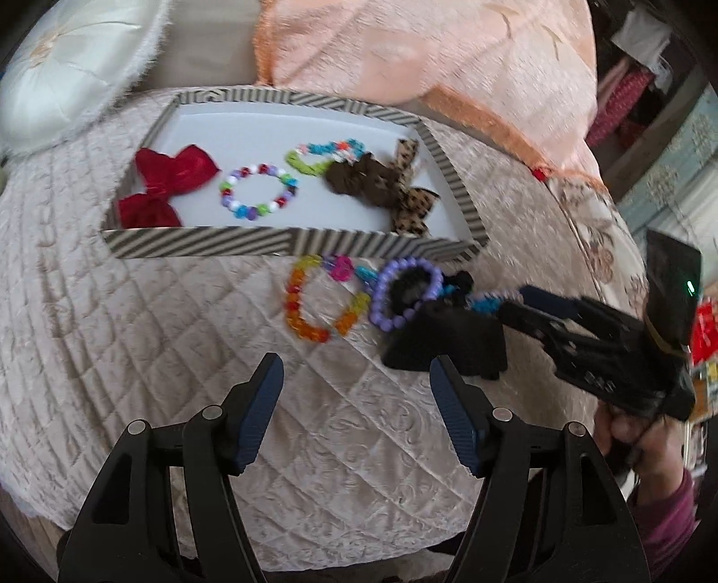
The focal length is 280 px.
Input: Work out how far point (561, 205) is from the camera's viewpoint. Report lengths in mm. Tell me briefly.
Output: Looks like 524 mm.
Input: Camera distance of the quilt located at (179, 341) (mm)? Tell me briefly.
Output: 152 mm, roughly.
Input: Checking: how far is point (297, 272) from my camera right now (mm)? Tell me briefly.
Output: Looks like 199 mm.
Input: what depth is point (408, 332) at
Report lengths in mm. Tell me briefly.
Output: Somewhere near 174 mm.
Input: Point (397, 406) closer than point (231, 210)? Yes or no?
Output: yes
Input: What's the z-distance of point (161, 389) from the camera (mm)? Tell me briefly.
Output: 133 mm, roughly.
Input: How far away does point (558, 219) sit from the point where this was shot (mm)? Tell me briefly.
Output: 446 mm or so.
